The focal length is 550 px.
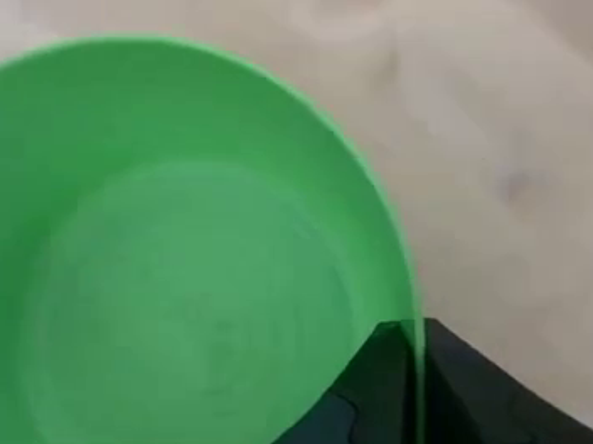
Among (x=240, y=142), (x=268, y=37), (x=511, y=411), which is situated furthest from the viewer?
(x=268, y=37)

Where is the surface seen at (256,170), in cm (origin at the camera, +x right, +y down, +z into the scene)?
(-0.9, -1.3, 13.7)

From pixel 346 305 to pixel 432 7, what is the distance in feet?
0.29

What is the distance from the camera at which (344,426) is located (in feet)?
0.20

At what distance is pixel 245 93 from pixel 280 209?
0.111 feet

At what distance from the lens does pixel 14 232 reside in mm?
137

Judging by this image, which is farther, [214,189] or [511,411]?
[214,189]

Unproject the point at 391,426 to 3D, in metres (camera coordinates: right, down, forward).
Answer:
(0.011, 0.024, 0.061)

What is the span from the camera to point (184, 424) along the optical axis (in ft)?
0.46

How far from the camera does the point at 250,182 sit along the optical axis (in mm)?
139

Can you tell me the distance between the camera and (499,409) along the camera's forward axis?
2.51 inches

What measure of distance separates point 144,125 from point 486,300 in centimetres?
9.7

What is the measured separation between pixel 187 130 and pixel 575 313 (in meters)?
0.11

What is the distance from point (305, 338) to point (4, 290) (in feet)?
0.25

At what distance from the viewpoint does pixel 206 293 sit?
0.469 feet

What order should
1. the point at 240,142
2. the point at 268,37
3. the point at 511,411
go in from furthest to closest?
the point at 268,37 → the point at 240,142 → the point at 511,411

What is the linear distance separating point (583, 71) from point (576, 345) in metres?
0.08

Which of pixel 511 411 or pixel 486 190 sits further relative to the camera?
pixel 486 190

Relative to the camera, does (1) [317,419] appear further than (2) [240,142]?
No

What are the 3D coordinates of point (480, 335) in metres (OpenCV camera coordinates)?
(0.050, 0.031, 0.140)

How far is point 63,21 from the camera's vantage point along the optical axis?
0.16 metres

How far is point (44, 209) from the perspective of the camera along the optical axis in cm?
13.9

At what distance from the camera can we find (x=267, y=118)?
0.12 metres
